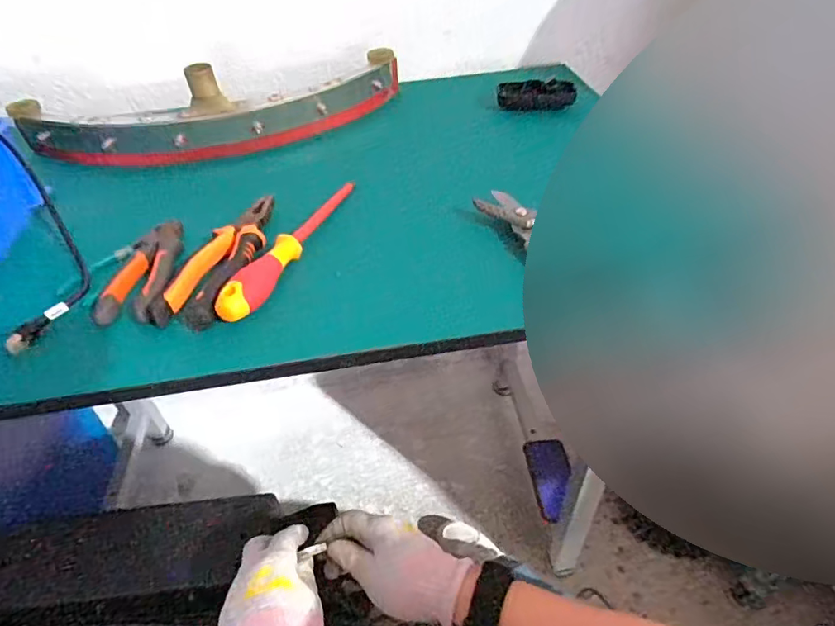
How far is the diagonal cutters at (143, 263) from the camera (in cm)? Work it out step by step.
Opposite edges: (166, 221), (145, 323)
True size parallel to the image plane ≈ 10.0 cm
Apparent size = √((166 - 145)² + (323 - 221)²) = 104 px
Focal length ≈ 520 px
Distance from the camera = focal length · true size / apparent size = 520 · 10.0 / 104 = 50.0 cm
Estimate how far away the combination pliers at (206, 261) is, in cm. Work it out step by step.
Opposite edges: (272, 195), (163, 327)
True size parallel to the image plane ≈ 16.8 cm
Apparent size = √((272 - 163)² + (327 - 195)²) = 171 px
Distance from the camera = focal length · true size / apparent size = 520 · 16.8 / 171 = 51.1 cm
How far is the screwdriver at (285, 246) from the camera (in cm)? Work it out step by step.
Opposite edges: (216, 315), (354, 186)
True size parallel to the image plane ≈ 19.0 cm
Apparent size = √((354 - 216)² + (315 - 186)²) = 189 px
Distance from the camera = focal length · true size / apparent size = 520 · 19.0 / 189 = 52.3 cm
